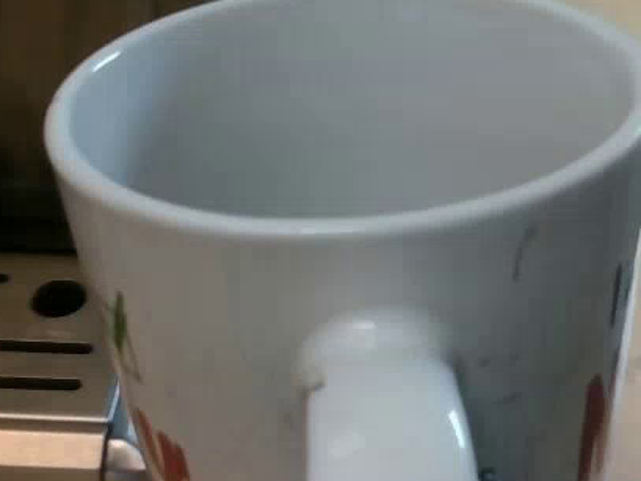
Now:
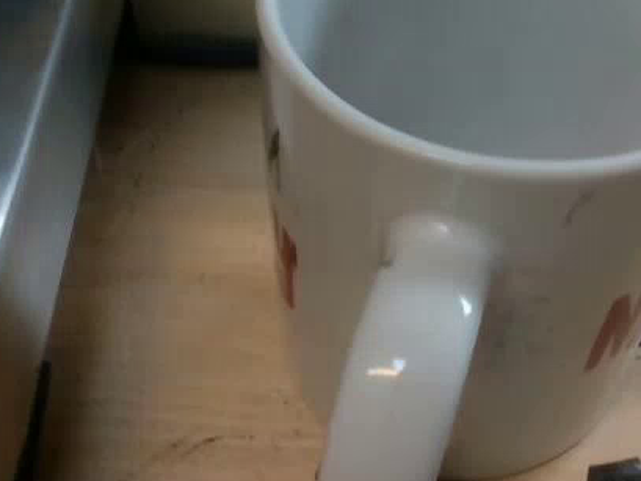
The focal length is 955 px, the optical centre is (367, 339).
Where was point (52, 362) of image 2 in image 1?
hidden
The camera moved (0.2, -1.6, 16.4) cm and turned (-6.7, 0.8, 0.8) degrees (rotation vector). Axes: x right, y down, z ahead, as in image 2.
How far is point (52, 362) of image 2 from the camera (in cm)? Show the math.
Match in image 1: hidden, so can't triangulate
Depth by eye ≈ 22.1 cm
